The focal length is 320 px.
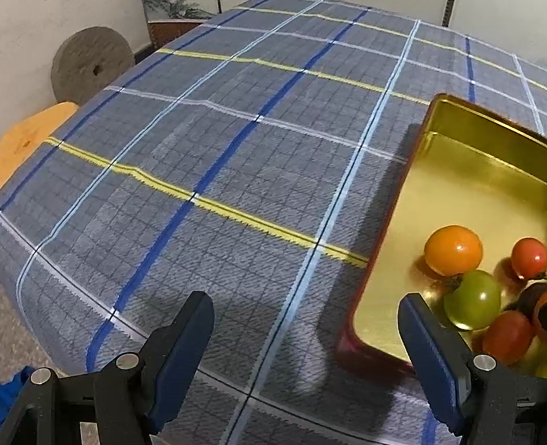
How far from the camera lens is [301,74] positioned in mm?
352

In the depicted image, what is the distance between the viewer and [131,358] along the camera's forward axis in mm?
77

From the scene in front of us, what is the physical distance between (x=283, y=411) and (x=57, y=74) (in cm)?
153.9

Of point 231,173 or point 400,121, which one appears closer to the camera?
point 231,173

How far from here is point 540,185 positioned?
234 mm

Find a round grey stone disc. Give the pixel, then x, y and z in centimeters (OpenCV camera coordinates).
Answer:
(93,71), at (-88.1, -70.1, 124.2)

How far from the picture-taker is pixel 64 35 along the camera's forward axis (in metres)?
1.071

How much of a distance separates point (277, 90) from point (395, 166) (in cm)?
15.8

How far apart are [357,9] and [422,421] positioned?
655 mm

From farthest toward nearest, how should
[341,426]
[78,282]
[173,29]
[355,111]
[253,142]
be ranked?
1. [173,29]
2. [355,111]
3. [253,142]
4. [78,282]
5. [341,426]

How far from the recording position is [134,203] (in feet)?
0.808

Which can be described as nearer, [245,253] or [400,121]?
[245,253]

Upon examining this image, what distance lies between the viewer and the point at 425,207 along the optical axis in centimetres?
22.7

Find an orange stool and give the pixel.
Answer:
(25,145)

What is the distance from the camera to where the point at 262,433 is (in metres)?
0.147

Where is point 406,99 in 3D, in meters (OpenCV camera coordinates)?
(0.147, -0.138, 0.318)

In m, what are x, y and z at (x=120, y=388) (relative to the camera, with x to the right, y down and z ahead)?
(-0.039, 0.041, 0.066)

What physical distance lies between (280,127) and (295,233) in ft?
0.391

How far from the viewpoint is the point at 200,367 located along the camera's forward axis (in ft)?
0.561

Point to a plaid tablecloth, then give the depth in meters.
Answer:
(209, 149), 0.278 meters
